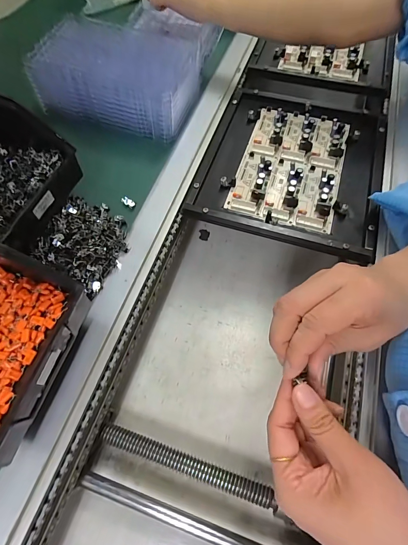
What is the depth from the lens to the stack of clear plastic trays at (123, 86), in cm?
45.2
